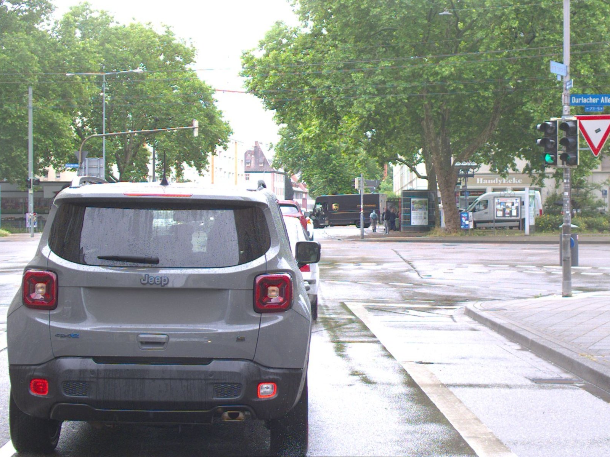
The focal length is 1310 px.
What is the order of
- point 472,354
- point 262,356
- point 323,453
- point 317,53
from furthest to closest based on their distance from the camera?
point 317,53 → point 472,354 → point 323,453 → point 262,356

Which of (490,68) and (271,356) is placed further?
(490,68)

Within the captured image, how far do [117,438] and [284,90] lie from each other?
6031cm

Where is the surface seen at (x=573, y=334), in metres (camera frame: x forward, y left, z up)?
(14.92, -3.07, -1.21)

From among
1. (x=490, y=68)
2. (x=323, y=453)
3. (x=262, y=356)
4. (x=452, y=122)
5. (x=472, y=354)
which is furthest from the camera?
(x=452, y=122)

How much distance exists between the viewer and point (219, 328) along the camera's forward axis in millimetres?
7057

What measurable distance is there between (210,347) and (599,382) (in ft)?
19.0

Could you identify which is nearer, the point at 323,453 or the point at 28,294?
the point at 28,294

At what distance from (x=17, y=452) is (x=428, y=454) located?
2.63m

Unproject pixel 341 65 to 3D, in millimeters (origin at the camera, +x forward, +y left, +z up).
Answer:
(64171, -1818, 7971)

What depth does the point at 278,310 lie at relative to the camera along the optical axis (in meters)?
7.18

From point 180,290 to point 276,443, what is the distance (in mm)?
978

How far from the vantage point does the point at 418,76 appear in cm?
6413

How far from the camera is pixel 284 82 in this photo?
219ft

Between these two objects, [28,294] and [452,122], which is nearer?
[28,294]

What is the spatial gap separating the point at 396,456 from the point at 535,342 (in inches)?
276

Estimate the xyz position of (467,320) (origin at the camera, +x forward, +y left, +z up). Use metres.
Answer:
(18.40, -2.29, -1.30)

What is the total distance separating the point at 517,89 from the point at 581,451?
6220cm

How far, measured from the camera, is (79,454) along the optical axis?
25.5ft

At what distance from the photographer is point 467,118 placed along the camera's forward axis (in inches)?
3002

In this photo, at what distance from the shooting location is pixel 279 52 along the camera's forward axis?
228ft

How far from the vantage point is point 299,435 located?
7.22 m

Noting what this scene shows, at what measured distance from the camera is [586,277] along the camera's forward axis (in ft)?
94.0
